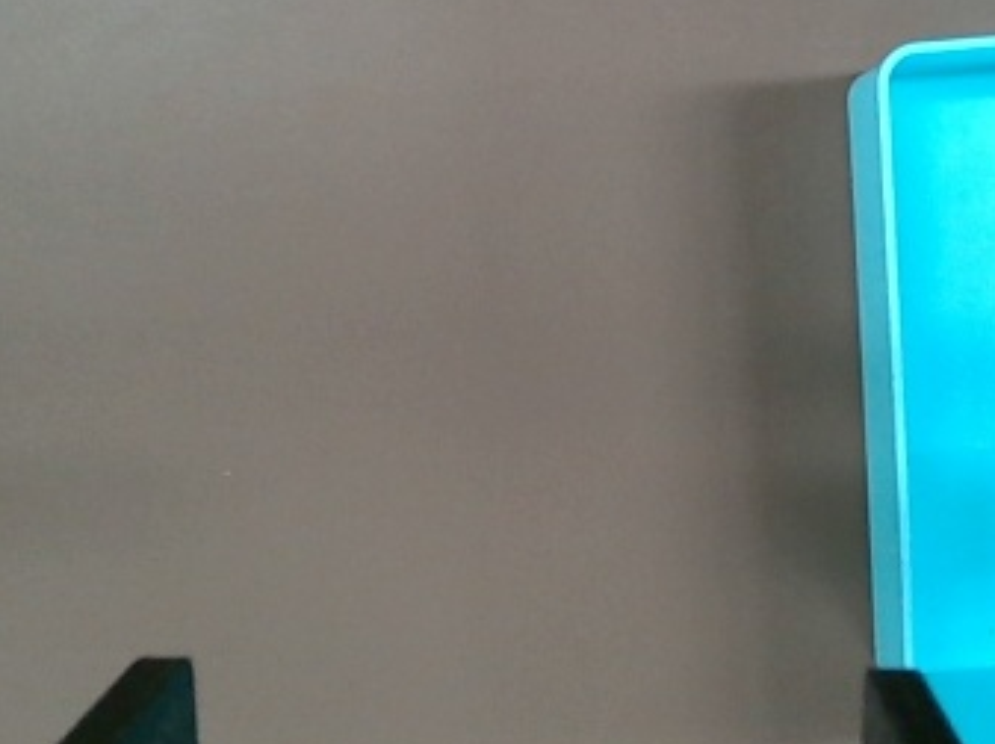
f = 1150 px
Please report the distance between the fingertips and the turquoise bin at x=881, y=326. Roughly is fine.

About 34 centimeters

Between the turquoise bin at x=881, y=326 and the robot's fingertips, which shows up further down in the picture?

The robot's fingertips

